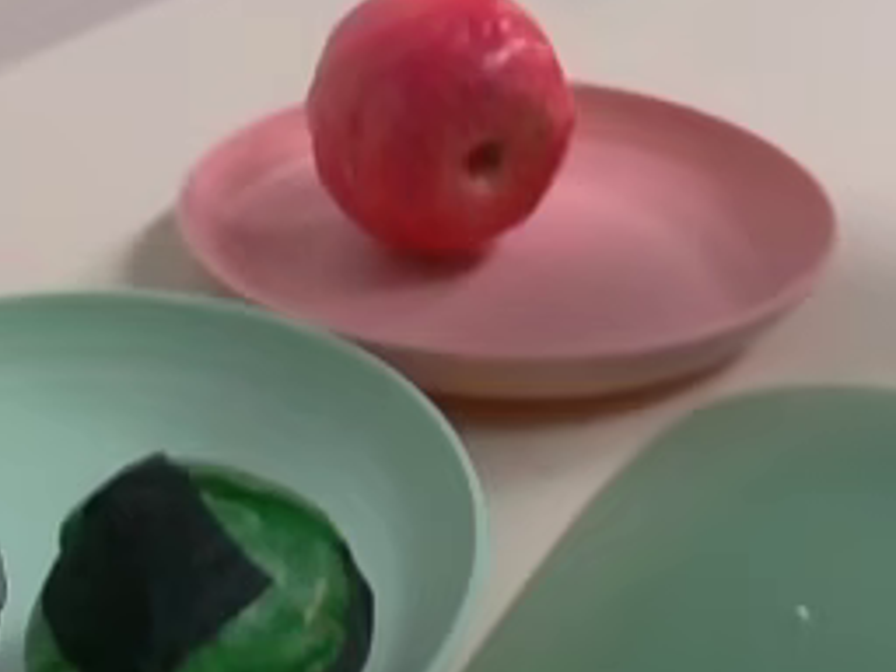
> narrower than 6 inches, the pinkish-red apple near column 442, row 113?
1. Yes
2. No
1
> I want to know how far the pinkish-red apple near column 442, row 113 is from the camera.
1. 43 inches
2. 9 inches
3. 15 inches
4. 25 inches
3
